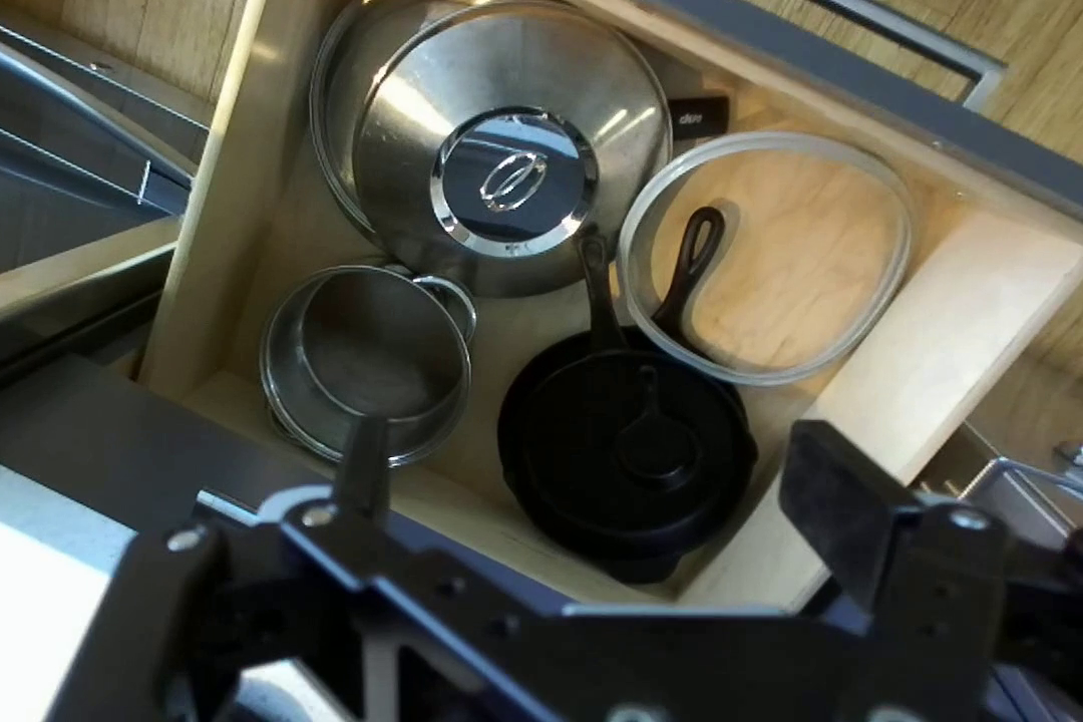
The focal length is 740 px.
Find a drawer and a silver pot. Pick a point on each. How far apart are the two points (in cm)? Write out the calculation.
Drawer: at (953, 342), depth ≈ 59.5 cm
Silver pot: at (366, 362), depth ≈ 82.7 cm
Gap in the image plane ≈ 49.9 cm
Depth gap = 82.7 - 59.5 = 23.2 cm
Straight-line distance = sqrt(gap in the image plane^2 + depth gap^2) = sqrt(49.9^2 + 23.2^2) = 55.0 cm
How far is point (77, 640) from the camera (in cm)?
42.8
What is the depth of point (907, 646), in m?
0.081
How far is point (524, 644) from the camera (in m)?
0.081
